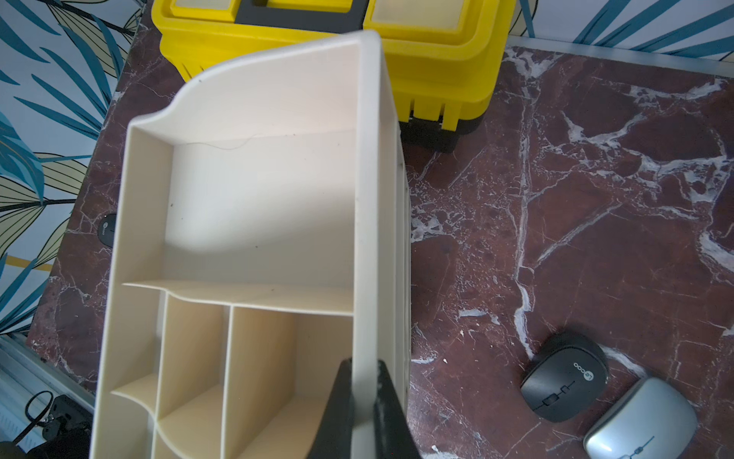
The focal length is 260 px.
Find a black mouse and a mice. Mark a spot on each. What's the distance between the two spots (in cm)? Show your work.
Black mouse: at (564, 381), depth ~ 28.3 cm
Mice: at (648, 426), depth ~ 26.8 cm
Gap in the image plane ~ 8.3 cm
Depth gap = 28.3 - 26.8 = 1.5 cm
Straight-line distance = sqrt(gap in the image plane**2 + depth gap**2) = sqrt(8.3**2 + 1.5**2) = 8.4 cm
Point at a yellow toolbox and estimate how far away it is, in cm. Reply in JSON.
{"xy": [444, 39], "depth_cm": 19.7}
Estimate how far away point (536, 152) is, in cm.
33.7
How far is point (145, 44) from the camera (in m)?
0.521
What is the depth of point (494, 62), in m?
0.204
